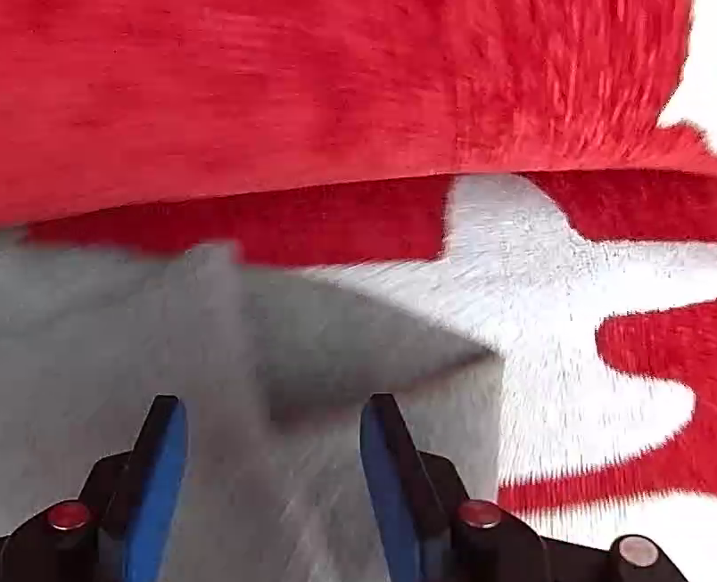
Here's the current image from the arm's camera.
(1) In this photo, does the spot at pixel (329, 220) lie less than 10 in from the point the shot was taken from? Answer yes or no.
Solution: Yes.
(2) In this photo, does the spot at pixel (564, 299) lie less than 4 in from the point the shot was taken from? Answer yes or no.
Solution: No.
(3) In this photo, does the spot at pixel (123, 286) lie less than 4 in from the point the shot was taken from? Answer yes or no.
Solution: No.
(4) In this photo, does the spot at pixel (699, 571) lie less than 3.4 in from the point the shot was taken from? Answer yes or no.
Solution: No.
